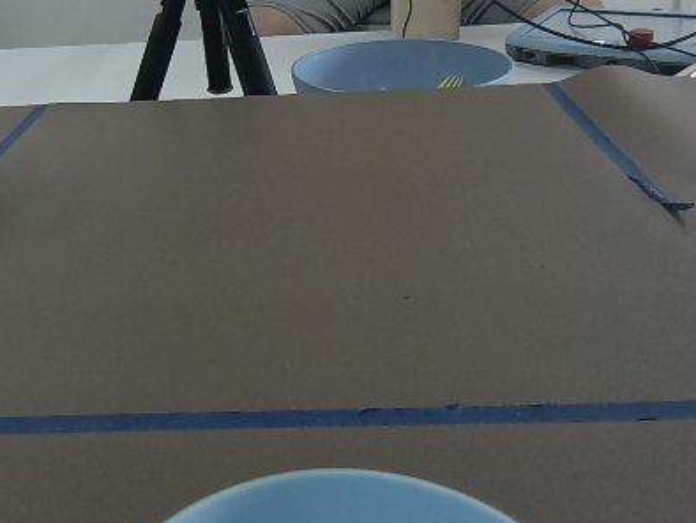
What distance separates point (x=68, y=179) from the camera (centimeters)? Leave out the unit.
49.9

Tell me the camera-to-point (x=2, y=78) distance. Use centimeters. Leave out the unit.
111.0

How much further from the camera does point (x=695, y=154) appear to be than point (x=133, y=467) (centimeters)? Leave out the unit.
23.5

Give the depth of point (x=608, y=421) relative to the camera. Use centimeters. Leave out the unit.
29.2

